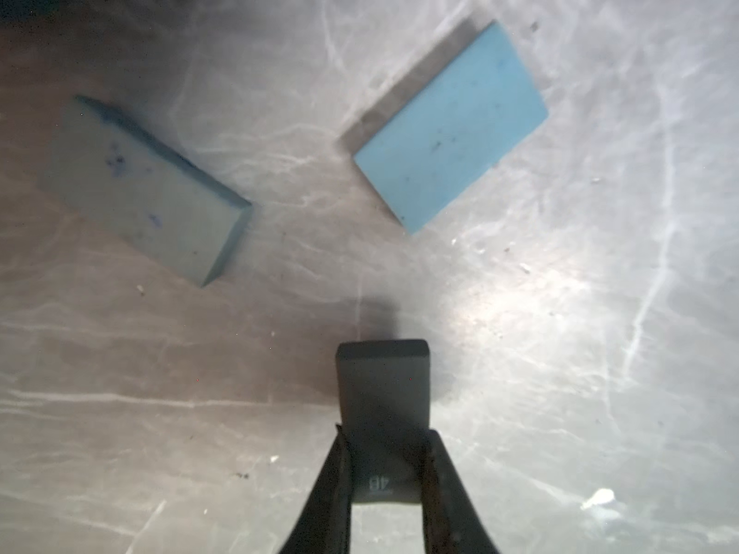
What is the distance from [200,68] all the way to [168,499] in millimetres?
138

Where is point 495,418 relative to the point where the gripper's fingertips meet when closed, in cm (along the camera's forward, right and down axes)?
(1.3, 3.9, -0.2)

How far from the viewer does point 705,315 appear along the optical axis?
0.096 metres

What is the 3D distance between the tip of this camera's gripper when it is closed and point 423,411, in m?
0.021

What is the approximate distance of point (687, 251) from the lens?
0.090 m

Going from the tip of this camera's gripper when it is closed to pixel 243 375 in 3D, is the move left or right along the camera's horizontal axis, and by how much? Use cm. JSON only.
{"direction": "left", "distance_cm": 4.8}

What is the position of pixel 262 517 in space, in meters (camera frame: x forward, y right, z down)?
(0.124, -0.041, 0.087)

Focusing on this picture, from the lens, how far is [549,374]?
0.338 feet

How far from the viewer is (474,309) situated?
97 mm

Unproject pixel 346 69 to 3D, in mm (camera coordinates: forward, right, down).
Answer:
(80, -6, -51)

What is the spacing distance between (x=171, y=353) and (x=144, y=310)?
0.015 meters

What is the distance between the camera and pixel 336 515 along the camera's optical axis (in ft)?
0.219

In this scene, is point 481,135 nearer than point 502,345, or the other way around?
point 481,135

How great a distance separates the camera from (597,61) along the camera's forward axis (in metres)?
0.077

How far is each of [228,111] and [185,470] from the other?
0.380ft

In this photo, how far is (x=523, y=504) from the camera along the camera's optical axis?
12.0 cm

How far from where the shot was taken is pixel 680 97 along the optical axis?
7.9cm

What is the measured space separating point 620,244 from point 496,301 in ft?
0.134

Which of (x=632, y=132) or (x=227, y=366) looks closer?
(x=632, y=132)

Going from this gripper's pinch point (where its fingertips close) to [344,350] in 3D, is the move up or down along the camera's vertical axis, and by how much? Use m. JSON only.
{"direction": "up", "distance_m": 0.030}

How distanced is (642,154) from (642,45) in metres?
0.026

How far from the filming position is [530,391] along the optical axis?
0.105 m

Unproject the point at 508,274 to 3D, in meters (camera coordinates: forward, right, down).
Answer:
(0.094, 0.043, -0.001)

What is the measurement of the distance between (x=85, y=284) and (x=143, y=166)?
45mm
